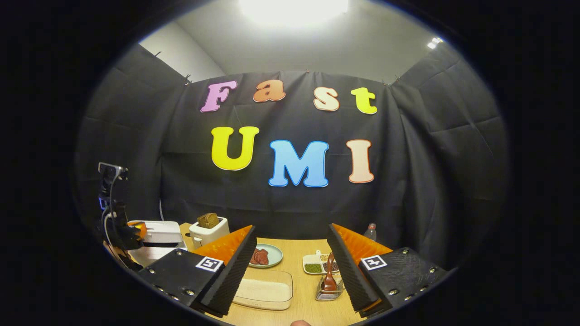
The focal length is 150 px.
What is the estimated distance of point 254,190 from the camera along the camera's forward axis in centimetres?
82.3

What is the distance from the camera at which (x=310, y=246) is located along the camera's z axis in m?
0.644

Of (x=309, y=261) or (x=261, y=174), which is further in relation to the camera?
(x=261, y=174)

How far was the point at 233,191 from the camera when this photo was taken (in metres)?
0.820

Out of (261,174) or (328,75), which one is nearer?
(261,174)

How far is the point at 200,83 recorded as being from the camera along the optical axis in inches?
34.19

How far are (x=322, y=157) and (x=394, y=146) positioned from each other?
0.512 metres

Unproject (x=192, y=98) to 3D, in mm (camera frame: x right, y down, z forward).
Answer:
(-789, -619, 845)

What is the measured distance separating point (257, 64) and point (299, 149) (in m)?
2.005

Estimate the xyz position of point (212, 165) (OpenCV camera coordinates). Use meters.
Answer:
(-0.493, 0.001, 0.827)

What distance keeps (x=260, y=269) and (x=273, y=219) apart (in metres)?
0.382

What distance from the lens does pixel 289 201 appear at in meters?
0.813

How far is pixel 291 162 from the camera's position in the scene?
33.02 inches

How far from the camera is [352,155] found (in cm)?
83.5

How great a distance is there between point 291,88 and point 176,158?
1.009 metres

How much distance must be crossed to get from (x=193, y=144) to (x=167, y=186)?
0.399 m

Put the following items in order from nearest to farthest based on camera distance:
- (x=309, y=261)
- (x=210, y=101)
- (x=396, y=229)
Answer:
(x=309, y=261) → (x=396, y=229) → (x=210, y=101)

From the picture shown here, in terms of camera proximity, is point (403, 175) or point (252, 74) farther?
point (252, 74)

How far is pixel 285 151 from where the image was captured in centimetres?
84.8

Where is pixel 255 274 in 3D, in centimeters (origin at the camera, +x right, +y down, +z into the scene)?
(-13.4, 47.3, 39.7)

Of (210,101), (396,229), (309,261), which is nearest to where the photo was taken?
(309,261)

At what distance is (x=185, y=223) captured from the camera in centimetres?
75.1

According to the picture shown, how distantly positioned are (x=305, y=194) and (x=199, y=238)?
24.08 inches
